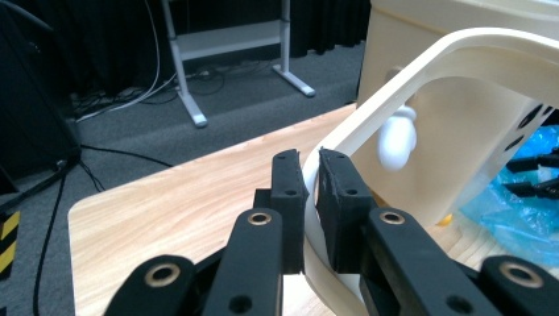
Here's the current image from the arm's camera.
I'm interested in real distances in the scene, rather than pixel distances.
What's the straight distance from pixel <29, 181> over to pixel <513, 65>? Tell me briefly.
The 3D distance between pixel <29, 181> and pixel <513, 65> comes to 168.6 centimeters.
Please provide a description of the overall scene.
A black two-fingered gripper extends over a light wood-grain tabletop, with its fingers at the rim of a cream-coloured plastic item. Another cream surface, a rounded white object and some crumpled blue plastic are visible on the right. In the background, there are a grey carpet, cables, dark curtains and a pale metal frame with feet.
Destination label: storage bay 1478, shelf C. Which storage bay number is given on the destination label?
Storage bay 1478
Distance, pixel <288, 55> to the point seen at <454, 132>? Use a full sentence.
distance from pixel <288, 55> to the point seen at <454, 132> is roughly 192.6 centimeters
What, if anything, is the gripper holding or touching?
The gripper is grasping the rim of a cream-coloured plastic item.
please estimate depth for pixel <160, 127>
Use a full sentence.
From the look of it, pixel <160, 127> is 162.6 centimeters from the camera.
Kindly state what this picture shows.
The picture shows a black gripper at the edge of a cream-coloured plastic item above a light wooden tabletop in a carpeted room.
